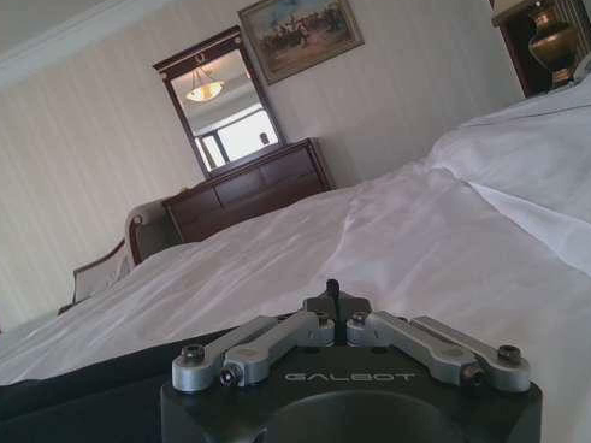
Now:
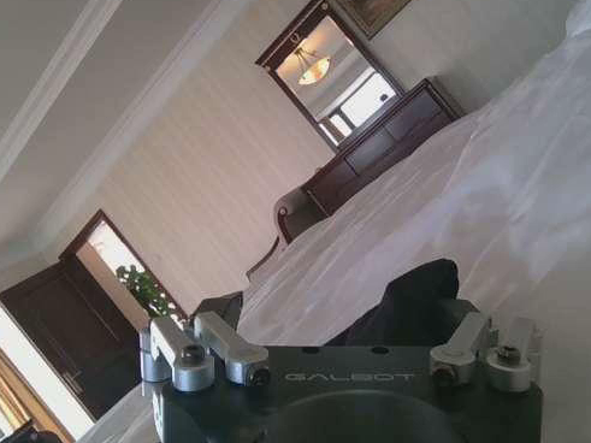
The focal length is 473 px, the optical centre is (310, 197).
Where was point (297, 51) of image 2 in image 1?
[197, 68]
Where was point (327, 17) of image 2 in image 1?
[237, 51]
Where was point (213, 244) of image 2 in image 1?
[45, 232]
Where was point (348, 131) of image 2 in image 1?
[220, 158]
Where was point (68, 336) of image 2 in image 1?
out of view
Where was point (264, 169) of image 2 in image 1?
[127, 170]
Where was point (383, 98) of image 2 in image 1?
[262, 137]
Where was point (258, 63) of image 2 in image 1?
[155, 67]
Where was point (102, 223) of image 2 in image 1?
out of view
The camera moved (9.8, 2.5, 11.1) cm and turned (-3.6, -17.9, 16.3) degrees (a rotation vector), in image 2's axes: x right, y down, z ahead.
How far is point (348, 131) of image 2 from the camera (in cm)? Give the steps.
Same point in image 1: (220, 158)
Lens distortion: small
Corrected for the turn = (220, 158) rotated by (3.6, 17.9, -16.3) degrees = (356, 135)
Parallax in x = 356 − 348 = 8 px, too small to triangulate
Depth ≈ 366.7 cm
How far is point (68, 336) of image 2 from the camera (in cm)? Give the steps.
Same point in image 1: out of view, so can't triangulate
Depth ≈ 458.9 cm
